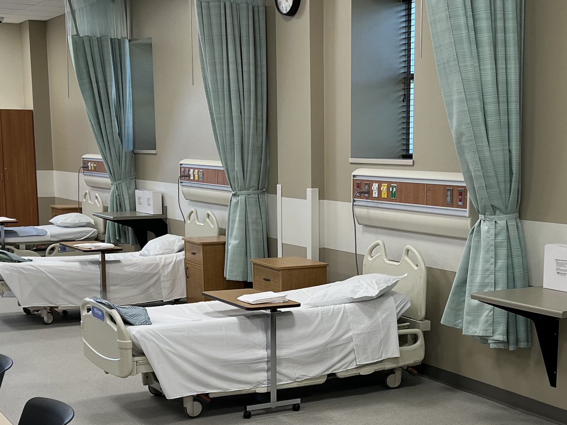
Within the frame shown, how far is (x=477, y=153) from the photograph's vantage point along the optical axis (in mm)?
4863

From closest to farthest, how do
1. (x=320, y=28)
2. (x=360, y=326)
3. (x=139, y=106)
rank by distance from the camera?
(x=360, y=326) < (x=320, y=28) < (x=139, y=106)

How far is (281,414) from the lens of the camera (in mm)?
5299

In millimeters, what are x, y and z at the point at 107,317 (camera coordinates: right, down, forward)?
(-978, 595, 5334)

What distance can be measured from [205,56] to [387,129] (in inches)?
61.4

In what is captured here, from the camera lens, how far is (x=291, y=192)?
7.14 meters

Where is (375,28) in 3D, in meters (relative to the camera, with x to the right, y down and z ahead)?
(0.63, -1.24, 6.52)

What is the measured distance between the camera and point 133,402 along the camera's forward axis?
5.58m

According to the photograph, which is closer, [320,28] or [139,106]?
[320,28]

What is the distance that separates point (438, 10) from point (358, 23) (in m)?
1.74

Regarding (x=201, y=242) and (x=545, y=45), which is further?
(x=201, y=242)

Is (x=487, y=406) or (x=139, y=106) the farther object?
(x=139, y=106)

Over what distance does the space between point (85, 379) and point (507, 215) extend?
2.94 meters

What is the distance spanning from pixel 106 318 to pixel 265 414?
1043 mm

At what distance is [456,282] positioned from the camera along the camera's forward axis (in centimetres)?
511

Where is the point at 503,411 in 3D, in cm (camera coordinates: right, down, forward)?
(125, 113, 519)

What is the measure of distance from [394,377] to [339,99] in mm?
2040

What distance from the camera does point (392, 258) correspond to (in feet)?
20.3

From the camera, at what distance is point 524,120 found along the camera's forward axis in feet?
16.5

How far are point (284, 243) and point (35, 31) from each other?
23.4 feet

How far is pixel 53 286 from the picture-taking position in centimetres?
791

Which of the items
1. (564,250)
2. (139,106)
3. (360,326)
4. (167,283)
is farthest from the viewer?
(139,106)

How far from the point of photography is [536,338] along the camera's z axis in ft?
16.5
